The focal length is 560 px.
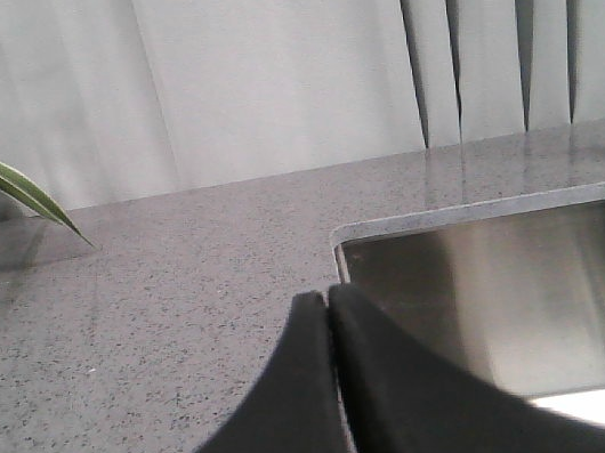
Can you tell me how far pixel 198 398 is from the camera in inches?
11.88

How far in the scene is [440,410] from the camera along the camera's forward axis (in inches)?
2.57

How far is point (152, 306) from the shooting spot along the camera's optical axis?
403 millimetres

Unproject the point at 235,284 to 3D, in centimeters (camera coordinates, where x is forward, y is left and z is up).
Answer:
(41.2, 4.9, -4.3)

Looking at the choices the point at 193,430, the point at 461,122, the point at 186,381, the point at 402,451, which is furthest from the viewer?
the point at 461,122

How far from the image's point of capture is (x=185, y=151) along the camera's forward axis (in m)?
0.62

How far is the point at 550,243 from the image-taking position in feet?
1.52

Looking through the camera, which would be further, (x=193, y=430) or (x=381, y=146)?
(x=381, y=146)

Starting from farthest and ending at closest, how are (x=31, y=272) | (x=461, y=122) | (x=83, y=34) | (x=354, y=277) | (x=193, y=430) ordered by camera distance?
(x=461, y=122), (x=83, y=34), (x=31, y=272), (x=354, y=277), (x=193, y=430)

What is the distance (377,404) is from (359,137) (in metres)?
0.57

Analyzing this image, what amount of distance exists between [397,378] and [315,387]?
1.1 cm

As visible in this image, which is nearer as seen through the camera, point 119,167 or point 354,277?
point 354,277

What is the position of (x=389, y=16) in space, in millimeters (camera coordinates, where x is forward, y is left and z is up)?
(573, -89, 214)

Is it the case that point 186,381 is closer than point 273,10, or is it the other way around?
point 186,381

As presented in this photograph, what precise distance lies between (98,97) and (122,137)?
0.159 ft

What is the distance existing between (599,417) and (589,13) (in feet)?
1.38

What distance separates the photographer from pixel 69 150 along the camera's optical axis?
624 millimetres

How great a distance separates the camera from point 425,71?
59.9 centimetres

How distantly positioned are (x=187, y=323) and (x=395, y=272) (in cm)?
17.3

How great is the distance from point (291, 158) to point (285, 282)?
0.26 metres

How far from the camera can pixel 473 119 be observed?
615 mm

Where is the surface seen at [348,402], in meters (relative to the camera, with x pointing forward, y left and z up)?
(0.090, -0.007, -0.028)

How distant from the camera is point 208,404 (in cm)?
29.6
